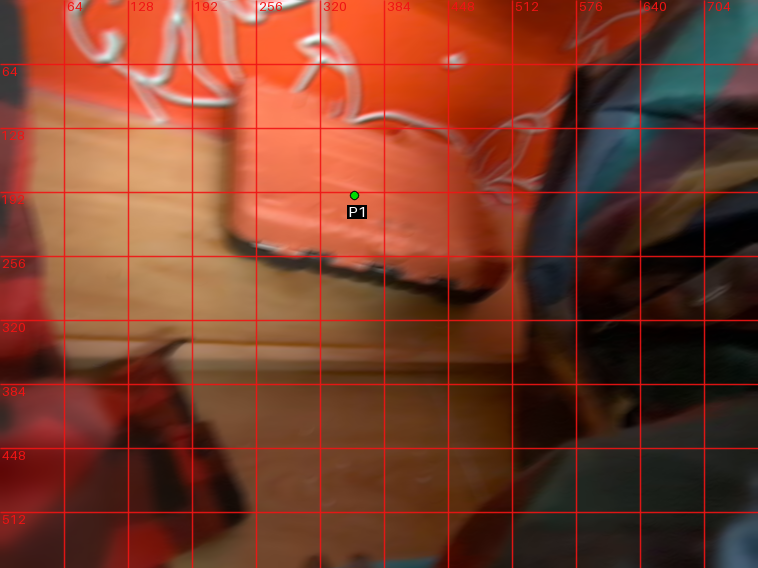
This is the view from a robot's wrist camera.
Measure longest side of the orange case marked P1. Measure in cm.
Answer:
26.9
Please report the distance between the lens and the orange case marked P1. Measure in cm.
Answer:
44.0
